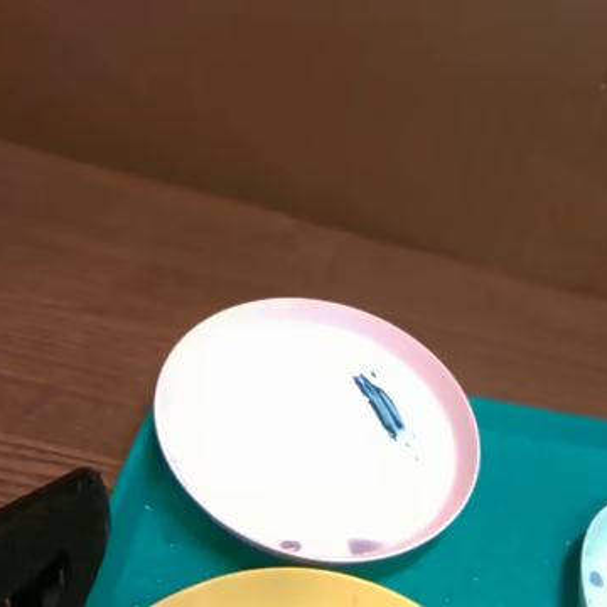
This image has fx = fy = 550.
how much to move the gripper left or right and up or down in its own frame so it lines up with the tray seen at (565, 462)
right 13.1 cm, down 18.8 cm

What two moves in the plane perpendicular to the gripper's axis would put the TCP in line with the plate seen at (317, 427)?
left 3.3 cm, down 13.3 cm

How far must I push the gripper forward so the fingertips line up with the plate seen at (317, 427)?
~18.6 cm

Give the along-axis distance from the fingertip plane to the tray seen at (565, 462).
~21.7 cm

